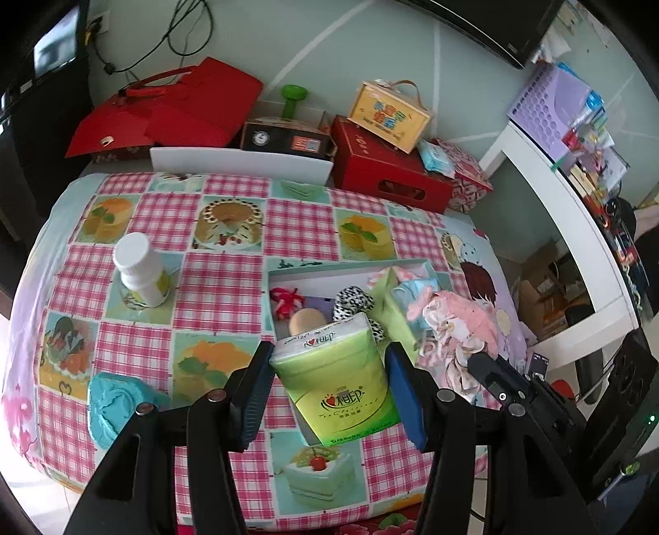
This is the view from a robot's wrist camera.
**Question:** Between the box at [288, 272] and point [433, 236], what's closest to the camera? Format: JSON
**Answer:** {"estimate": "box at [288, 272]"}

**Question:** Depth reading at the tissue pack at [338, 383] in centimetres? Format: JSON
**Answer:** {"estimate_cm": 10.5}

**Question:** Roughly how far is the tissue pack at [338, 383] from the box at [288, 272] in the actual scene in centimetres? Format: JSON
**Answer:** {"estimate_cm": 26.0}

